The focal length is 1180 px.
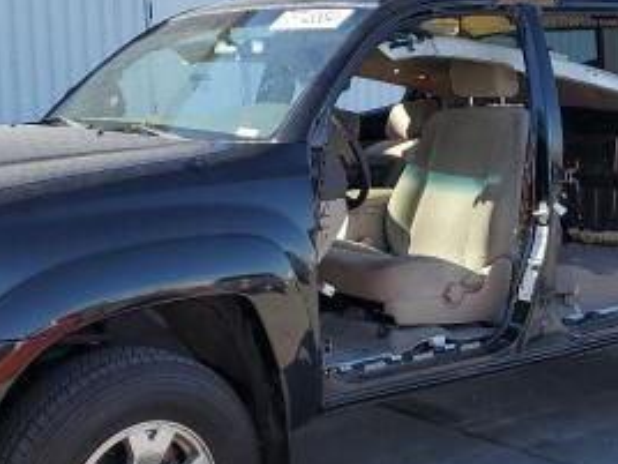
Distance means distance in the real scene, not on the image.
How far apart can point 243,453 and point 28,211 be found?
0.94 m

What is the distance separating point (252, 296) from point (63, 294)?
0.60 meters

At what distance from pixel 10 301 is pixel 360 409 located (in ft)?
9.11

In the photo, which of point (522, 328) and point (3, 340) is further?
point (522, 328)

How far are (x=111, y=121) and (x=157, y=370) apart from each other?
1.33 meters

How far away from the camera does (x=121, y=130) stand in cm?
405

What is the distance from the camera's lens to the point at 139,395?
10.4 ft

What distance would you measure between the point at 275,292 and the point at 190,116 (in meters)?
0.84

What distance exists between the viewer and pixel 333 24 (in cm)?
402

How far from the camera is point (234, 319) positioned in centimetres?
349

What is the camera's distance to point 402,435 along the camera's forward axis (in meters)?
5.10

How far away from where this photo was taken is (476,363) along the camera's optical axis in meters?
4.21

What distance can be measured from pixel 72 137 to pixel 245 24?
0.83m

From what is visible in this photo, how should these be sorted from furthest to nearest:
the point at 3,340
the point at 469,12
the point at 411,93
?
the point at 411,93, the point at 469,12, the point at 3,340

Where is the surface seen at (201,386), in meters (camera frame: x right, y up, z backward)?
(-0.30, -0.44, -3.30)

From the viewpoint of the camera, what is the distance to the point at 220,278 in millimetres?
3302

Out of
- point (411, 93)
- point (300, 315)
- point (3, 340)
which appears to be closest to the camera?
point (3, 340)

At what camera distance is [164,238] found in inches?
127

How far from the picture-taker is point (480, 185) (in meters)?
4.57

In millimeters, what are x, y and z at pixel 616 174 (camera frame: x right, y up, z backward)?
(1430, 267, -5474)

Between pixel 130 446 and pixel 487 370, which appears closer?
pixel 130 446

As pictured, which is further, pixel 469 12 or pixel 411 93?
pixel 411 93

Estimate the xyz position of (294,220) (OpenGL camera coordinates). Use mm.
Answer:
(-45, 34, -3530)
